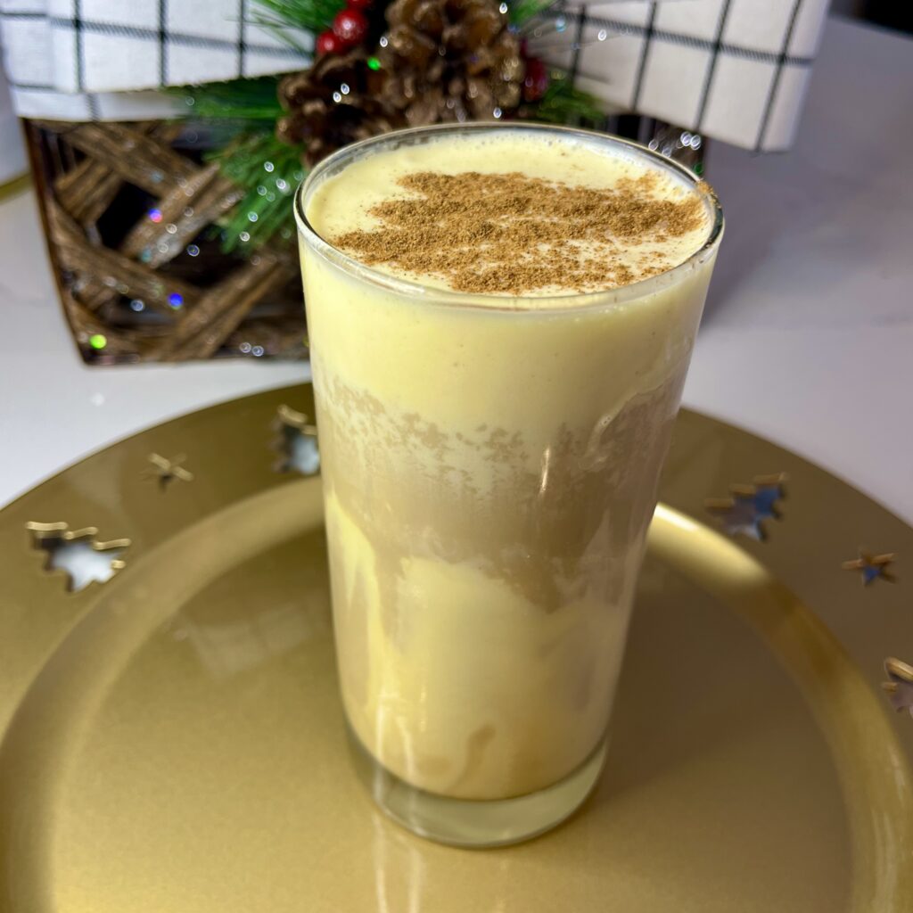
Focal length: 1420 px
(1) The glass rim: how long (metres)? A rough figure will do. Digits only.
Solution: 0.07
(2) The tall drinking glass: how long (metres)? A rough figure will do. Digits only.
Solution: 0.13
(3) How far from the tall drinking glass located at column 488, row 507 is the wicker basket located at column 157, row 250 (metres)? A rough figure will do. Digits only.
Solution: 0.17
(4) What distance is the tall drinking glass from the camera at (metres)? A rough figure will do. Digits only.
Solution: 0.26
